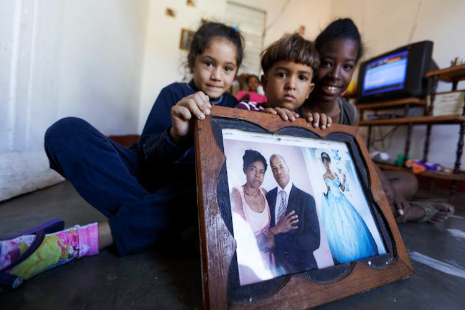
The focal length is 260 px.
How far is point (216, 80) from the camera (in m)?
0.830
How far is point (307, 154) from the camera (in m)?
0.589
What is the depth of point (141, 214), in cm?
62.6
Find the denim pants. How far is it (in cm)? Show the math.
Pixel: (123, 184)
Edge pixels: (46, 132), (196, 224)
Apparent size = √((196 − 46)² + (224 − 132)²) = 176 px
Actual size ≈ 42.8 cm
Distance = focal length × actual size ÷ apparent size = 260 × 42.8 ÷ 176 = 63.2 cm
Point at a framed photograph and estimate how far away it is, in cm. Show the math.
Pixel: (291, 214)
Edge pixels: (194, 136), (382, 284)
Apparent size = √((382 − 194)² + (284 − 136)²) = 239 px
Actual size ≈ 46.0 cm
Distance = focal length × actual size ÷ apparent size = 260 × 46.0 ÷ 239 = 50.0 cm
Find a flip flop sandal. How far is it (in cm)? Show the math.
Pixel: (431, 208)
Edge pixels: (408, 202), (454, 208)
Apparent size = √((454 − 408)² + (208 − 202)²) = 46 px
Actual size ≈ 17.6 cm
Distance = focal length × actual size ÷ apparent size = 260 × 17.6 ÷ 46 = 99.5 cm
